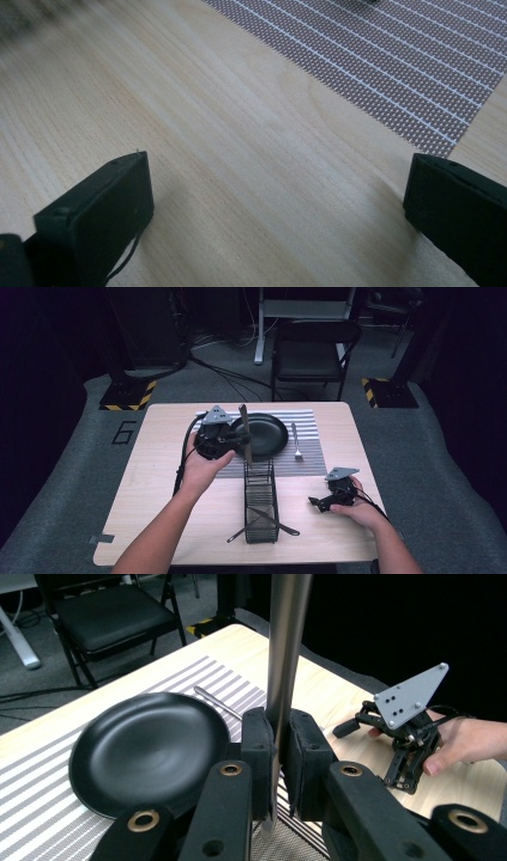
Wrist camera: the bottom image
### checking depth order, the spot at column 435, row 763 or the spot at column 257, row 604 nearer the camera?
The spot at column 435, row 763

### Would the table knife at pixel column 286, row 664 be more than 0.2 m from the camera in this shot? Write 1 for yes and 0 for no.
0

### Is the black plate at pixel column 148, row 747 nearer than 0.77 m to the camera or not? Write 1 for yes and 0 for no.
1

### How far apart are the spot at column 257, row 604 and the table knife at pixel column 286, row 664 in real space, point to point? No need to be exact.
1.62 m

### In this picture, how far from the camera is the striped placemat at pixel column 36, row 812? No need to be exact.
0.31 m

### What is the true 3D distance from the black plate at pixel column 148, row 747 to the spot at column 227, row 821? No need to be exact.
0.35 m

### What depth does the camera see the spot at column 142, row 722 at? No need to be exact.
0.39 m

